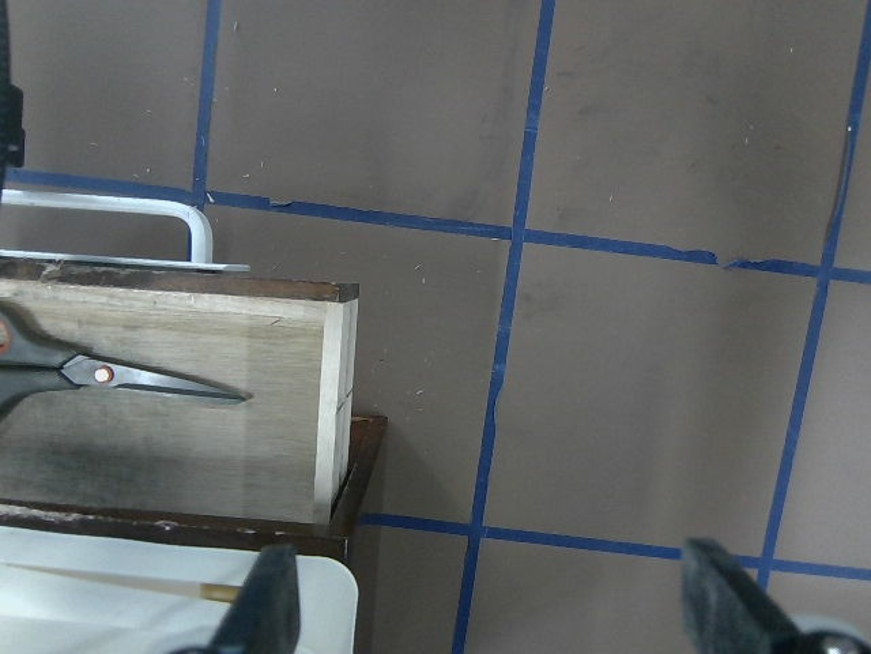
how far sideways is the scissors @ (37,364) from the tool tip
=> Close to 24.0 centimeters left.
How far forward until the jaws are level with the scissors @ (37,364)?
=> The scissors @ (37,364): 19.5 centimeters.
